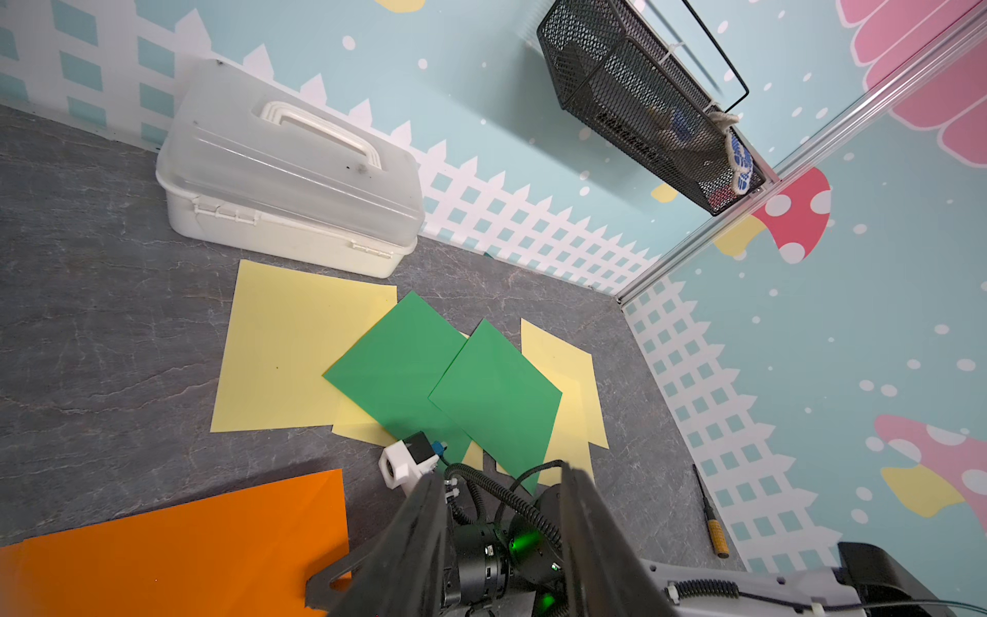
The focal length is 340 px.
The lateral shift required before the jaws line up with the orange sheet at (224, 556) is 8 in left.
Pointing the TCP at the orange sheet means moving it in the image down.
In this image, the depth of the orange sheet is roughly 11 in.
